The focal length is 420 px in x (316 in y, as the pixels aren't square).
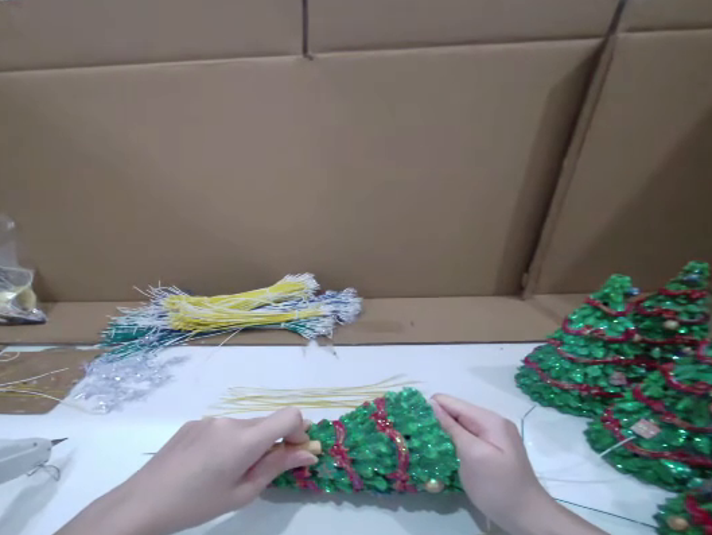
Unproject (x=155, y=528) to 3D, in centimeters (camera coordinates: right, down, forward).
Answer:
(-10.7, 18.8, 19.2)

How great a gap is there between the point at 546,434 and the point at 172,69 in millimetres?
673

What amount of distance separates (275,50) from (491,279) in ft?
1.710

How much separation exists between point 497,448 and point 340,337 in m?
0.320

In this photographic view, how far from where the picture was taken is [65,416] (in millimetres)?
363

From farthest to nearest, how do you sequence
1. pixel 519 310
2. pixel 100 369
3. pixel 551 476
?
pixel 519 310 → pixel 100 369 → pixel 551 476

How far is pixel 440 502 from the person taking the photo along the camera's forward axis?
307 mm

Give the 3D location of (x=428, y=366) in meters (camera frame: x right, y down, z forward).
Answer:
(0.084, 0.157, 0.512)

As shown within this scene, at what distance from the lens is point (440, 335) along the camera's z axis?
0.594 metres

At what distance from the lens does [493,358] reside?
544 mm

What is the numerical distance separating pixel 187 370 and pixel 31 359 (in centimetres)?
21.2

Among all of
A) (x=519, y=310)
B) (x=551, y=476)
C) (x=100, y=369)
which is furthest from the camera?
(x=519, y=310)

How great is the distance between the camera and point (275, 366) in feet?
1.596

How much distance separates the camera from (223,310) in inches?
21.37

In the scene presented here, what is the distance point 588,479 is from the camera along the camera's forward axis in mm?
349

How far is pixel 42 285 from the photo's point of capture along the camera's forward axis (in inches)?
24.70

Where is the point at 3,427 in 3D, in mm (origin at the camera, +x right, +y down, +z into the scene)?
(-347, 209, 337)

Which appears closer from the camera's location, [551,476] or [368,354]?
[551,476]

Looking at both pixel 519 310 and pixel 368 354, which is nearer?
pixel 368 354

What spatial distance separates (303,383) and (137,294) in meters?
0.401

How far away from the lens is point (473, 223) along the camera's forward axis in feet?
2.253

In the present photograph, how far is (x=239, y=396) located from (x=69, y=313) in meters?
0.398
